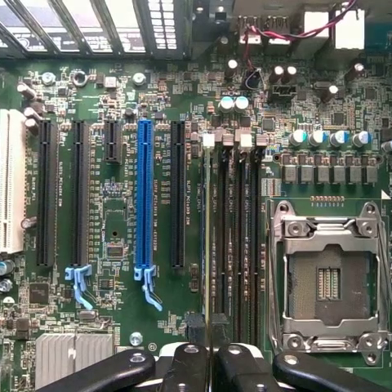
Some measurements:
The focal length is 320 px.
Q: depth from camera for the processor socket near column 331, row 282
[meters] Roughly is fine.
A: 0.20 meters
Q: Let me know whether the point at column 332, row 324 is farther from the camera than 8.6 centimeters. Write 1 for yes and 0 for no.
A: 1
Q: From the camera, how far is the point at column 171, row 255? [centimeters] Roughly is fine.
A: 20 centimeters
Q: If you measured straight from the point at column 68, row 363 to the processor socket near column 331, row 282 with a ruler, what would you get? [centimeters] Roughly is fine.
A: 17 centimeters
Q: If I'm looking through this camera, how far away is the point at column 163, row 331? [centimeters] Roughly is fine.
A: 20 centimeters
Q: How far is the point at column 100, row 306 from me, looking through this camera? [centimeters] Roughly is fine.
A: 20 centimeters
